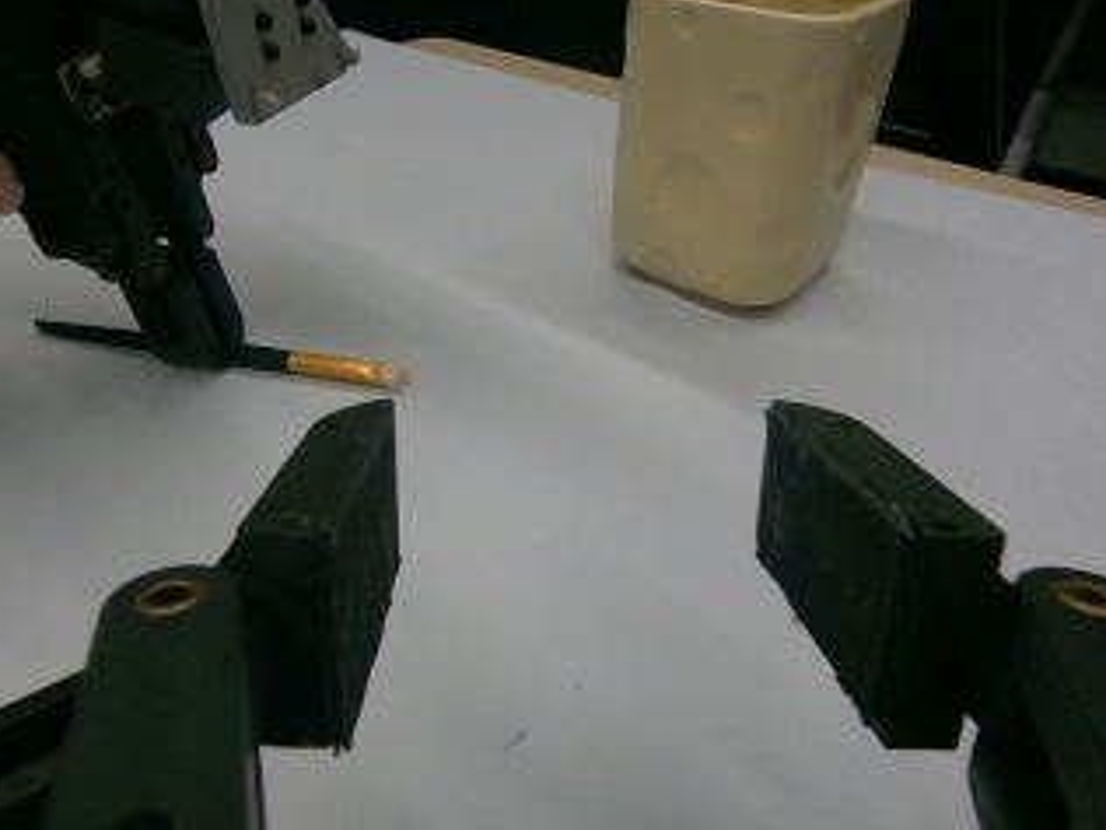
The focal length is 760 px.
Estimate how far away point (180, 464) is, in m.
0.24
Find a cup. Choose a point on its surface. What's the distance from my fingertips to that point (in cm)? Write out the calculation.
Where the fingertips would meet: pixel (577, 453), depth ~ 11.2 cm
Cup: pixel (757, 75), depth ~ 24.4 cm
Forward = object depth - fingertip depth = 24.4 - 11.2 = 13.2 cm
Right of the fingertips ~ 6.9 cm
Down from the fingertips ~ -11.4 cm
Distance = sqrt(forward**2 + right**2 + down**2) = sqrt(13.2**2 + 6.9**2 + (-11.4)**2) = 18.8 cm
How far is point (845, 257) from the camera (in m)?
0.34
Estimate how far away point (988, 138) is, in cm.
177.3
